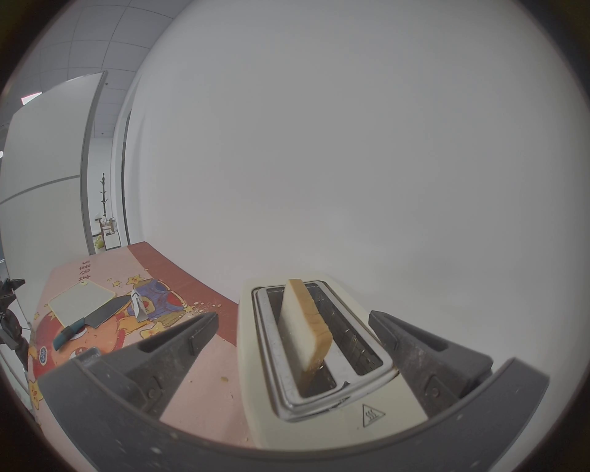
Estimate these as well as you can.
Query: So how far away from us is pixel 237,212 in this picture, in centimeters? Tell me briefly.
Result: About 31.2cm.
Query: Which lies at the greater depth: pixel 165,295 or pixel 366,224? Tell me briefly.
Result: It would be pixel 165,295.
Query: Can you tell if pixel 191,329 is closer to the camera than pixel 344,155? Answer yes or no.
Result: yes
